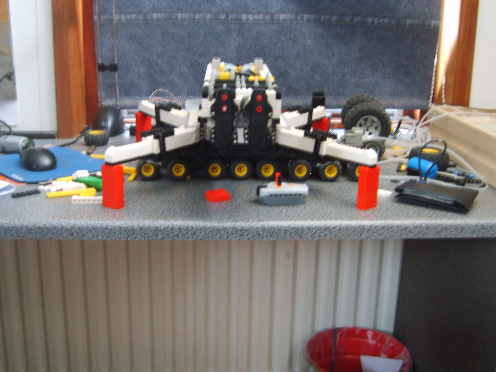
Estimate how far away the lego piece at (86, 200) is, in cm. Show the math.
Edge pixels: (71, 199), (102, 200)
True size ≈ 5.0 cm
Size in the image = √((102 - 71)² + (200 - 199)²) = 31 px
Focal length ≈ 600 px
Depth = focal length · true size / size in the image = 600 · 5.0 / 31 = 96.8 cm
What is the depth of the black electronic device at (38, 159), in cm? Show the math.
Edge pixels: (20, 158), (56, 158)
True size ≈ 7.0 cm
Size in the image = 56 - 20 = 36 px
Depth = focal length · true size / size in the image = 600 · 7.0 / 36 = 116.7 cm
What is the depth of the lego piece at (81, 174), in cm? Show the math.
Edge pixels: (71, 176), (88, 171)
True size ≈ 3.2 cm
Size in the image = √((88 - 71)² + (176 - 171)²) = 18 px
Depth = focal length · true size / size in the image = 600 · 3.2 / 18 = 106.7 cm
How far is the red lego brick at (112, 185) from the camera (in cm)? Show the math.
Edge pixels: (112, 165), (113, 208)
True size ≈ 6.9 cm
Size in the image = √((113 - 112)² + (208 - 165)²) = 43 px
Depth = focal length · true size / size in the image = 600 · 6.9 / 43 = 96.3 cm
